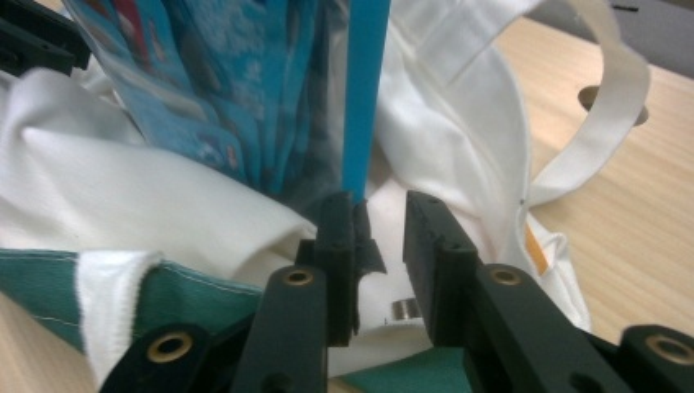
how about the point at (x=552, y=89), is it farther than 10 centimeters from the camera
Reply YES or NO.
YES

Quick one: depth of the point at (x=549, y=107), in centimeters? Just the number.
26

How far from the point at (x=172, y=354) is the point at (x=549, y=107), in centimeters? Just the number.
29

What's the distance between the point at (x=570, y=100) and the point at (x=454, y=257), in centimeters? Just the number.
26

what depth is the point at (x=657, y=27) at
Measure in centimeters. Just the number.
164

What distance is the point at (x=25, y=341) from the camera at, in centimeters? Just the number.
16

Quick check: how far is the point at (x=552, y=89) from the point at (x=657, y=27), in centimeters? Just the number.
199

